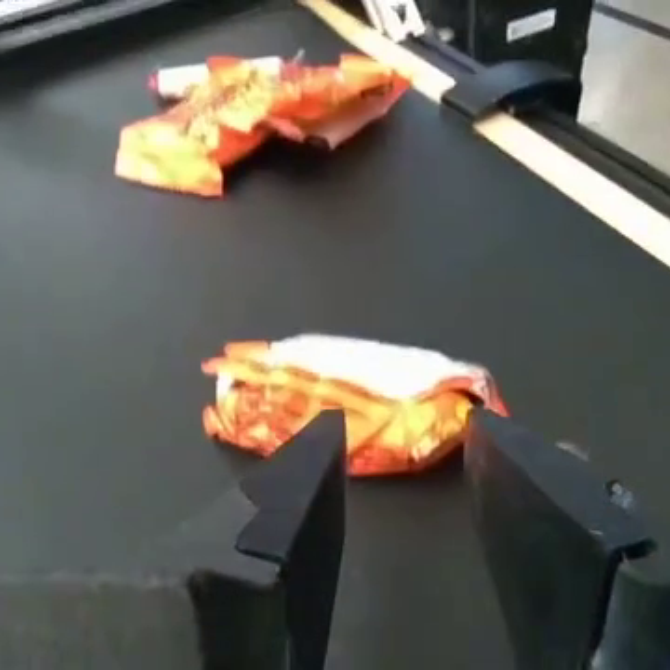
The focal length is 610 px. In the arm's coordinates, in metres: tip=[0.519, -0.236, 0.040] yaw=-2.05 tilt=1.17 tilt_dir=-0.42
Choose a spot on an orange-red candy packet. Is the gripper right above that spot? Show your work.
Orange-red candy packet: pixel (406, 391)
Where the gripper would land: (422, 542)
Error right in the picture ≈ 0.000 m
Error up in the picture ≈ 0.022 m
Picture right, in the arm's axes = (cos(yaw), sin(yaw)) = (cos(-2.05), sin(-2.05)) = (-0.461, -0.887)
Picture up, in the arm's axes = (-sin(yaw), cos(yaw)) = (0.887, -0.461)
Move = error right × picture right + error up × picture up = 0.000 × (-0.461, -0.887) + 0.022 × (0.887, -0.461) = (0.020, -0.010) m
Goal = tip + move = (0.519, -0.236) + (0.020, -0.010) = (0.539, -0.246) m
Distance to move = √(0.020² + (-0.010)²) = 0.022 m
Lined up (within 0.02 m)? 0.022 ≥ 0.02, so no
